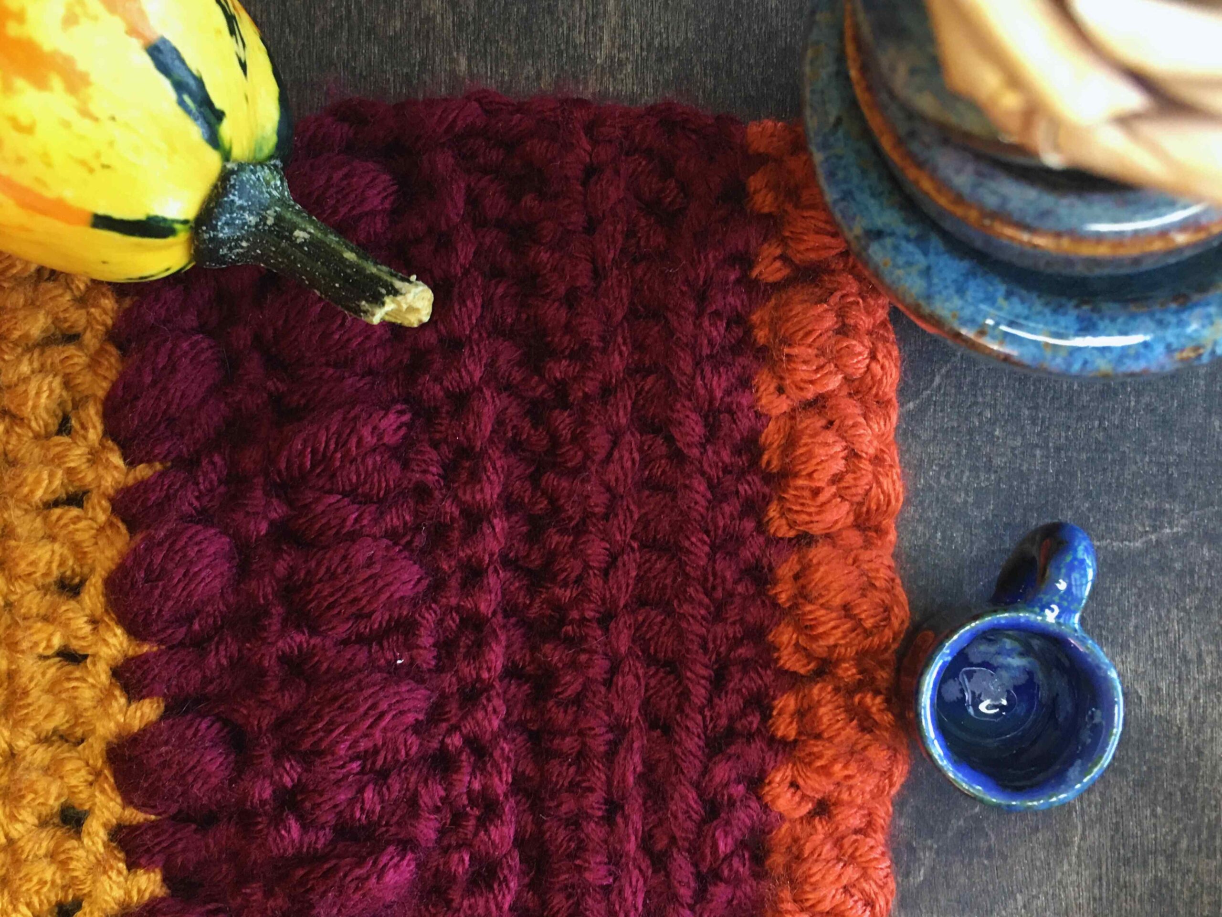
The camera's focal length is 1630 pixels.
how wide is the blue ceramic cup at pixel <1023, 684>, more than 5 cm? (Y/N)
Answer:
N
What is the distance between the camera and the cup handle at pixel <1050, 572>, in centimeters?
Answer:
It's 28.9 cm away.
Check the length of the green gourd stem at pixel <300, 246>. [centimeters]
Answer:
I'd guess 4.3 cm.
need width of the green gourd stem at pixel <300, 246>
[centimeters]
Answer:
About 1.1 cm.
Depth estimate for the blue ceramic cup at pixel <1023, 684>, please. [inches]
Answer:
It's 11.8 in away.
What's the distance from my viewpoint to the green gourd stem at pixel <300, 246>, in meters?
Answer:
I'd say 0.281 m.
